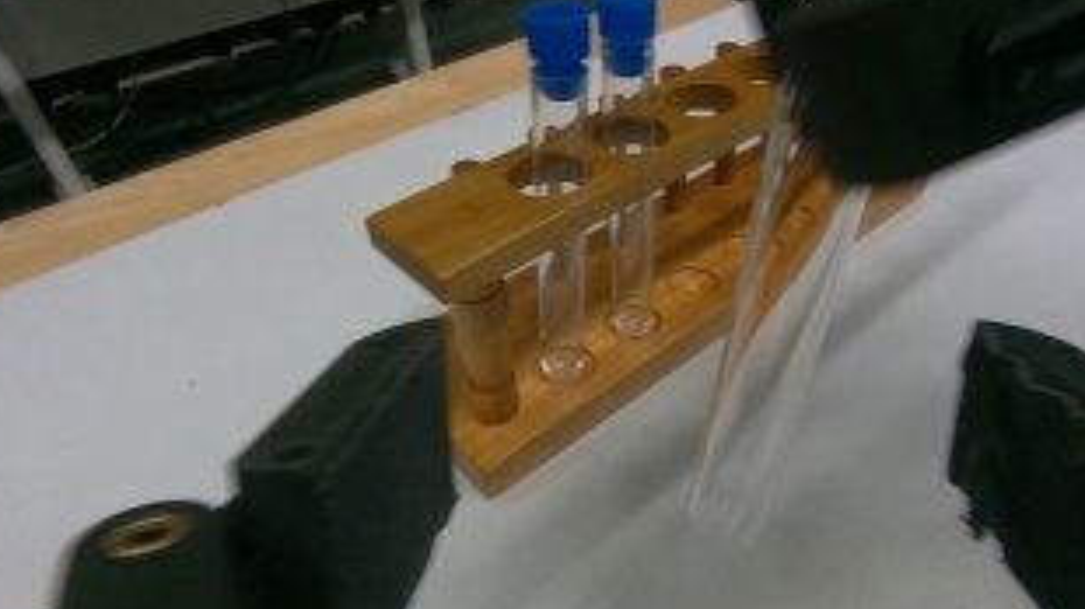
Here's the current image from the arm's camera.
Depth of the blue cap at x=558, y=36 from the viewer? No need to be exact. 7 inches
